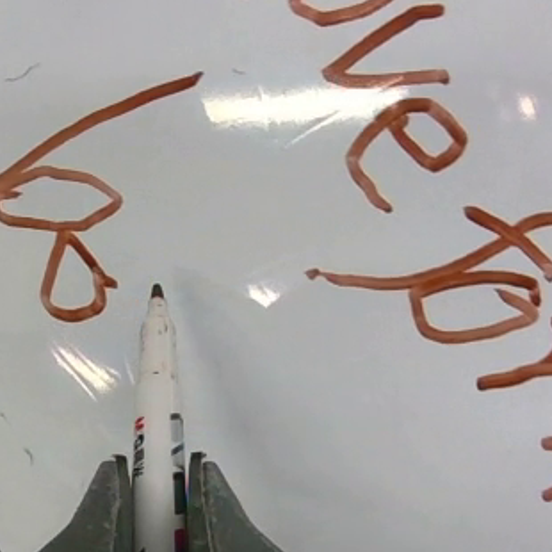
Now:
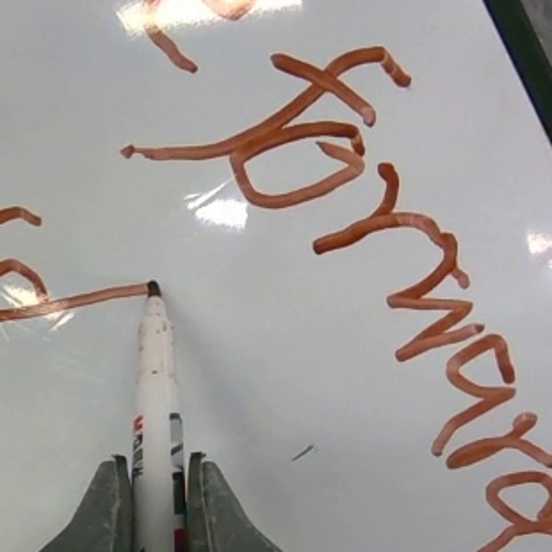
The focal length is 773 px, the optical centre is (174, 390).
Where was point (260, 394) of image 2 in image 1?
[402, 514]
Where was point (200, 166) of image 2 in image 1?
[379, 296]
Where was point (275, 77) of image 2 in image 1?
[465, 226]
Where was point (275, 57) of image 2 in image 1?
[467, 209]
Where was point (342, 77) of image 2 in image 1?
[530, 234]
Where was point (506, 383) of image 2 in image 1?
out of view
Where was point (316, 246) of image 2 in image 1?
[479, 383]
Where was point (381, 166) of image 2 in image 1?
out of view
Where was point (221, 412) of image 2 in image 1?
[360, 526]
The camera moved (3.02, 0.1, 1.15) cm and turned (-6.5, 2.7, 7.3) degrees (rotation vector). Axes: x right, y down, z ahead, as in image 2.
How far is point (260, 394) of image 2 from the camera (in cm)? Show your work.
In image 1: (402, 514)
Lens distortion: small
Without the rotation = (402, 514) rotated by (6.5, -2.7, -7.3) degrees = (369, 398)
Shift in x = 369 - 260 = 109 px
Pixels from centre = 369 - 174 = 195 px
Depth = (focal length × move right - pixels from centre × move ahead) / shift = (773 × 3.02 - 195 × 1.15) / 109 = (2334.46 - 224.25) / 109 = 2110.21 / 109 = 19.4 cm
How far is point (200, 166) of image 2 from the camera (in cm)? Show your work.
In image 1: (379, 296)
Lens distortion: small
Without the rotation = (379, 296) rotated by (6.5, -2.7, -7.3) degrees = (325, 184)
Shift in x = 325 - 200 = 125 px
Pixels from centre = 325 - 174 = 151 px
Depth = (focal length × move right - pixels from centre × move ahead) / shift = (773 × 3.02 - 151 × 1.15) / 125 = (2334.46 - 173.65) / 125 = 2160.81 / 125 = 17.3 cm
